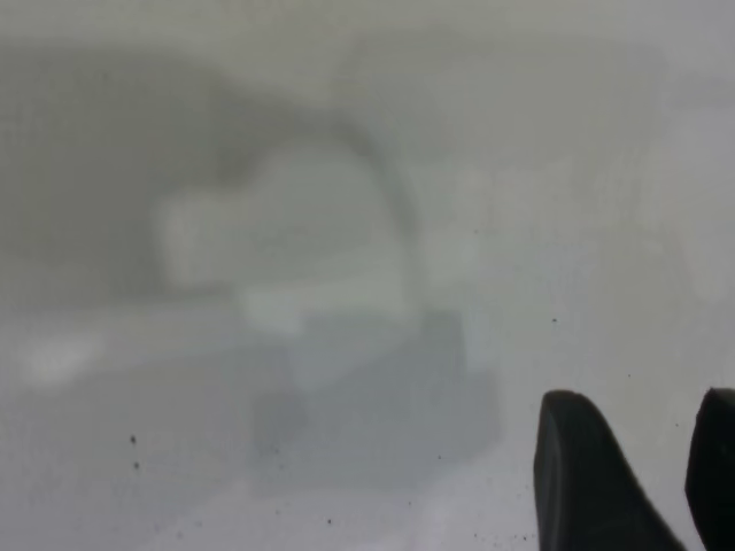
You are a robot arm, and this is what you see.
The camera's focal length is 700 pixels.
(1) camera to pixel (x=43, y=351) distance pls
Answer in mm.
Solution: It's 136 mm away.
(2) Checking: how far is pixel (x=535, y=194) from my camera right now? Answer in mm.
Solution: I'd estimate 184 mm.
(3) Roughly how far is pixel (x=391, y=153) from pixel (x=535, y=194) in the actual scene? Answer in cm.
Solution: Straight line: 4.4 cm.
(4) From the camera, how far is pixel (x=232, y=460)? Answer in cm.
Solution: It's 15.7 cm away.
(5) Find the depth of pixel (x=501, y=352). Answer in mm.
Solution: Its depth is about 187 mm.
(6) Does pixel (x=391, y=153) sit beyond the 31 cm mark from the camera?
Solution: no
